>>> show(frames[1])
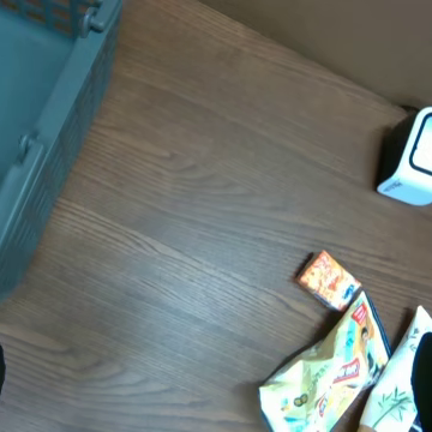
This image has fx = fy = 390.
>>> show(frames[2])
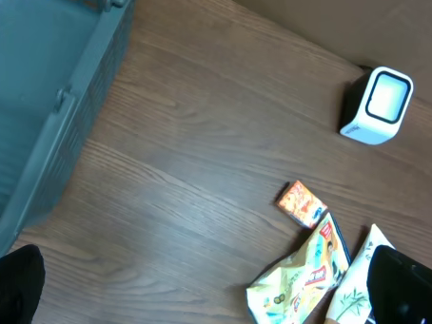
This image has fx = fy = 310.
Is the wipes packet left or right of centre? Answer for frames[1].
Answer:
right
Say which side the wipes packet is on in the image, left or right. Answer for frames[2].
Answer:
right
